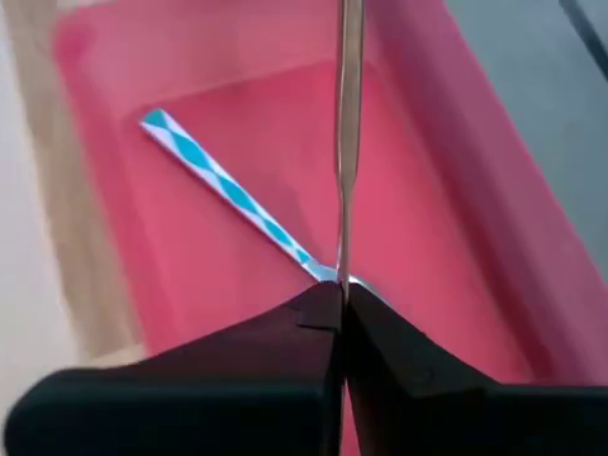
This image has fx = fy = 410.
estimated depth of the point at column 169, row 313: 0.209 meters.
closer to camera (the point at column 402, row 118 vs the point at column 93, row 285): The point at column 93, row 285.
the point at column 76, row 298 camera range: 0.206 meters.
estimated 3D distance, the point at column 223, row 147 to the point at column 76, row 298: 0.112 meters.
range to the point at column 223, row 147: 0.239 meters.
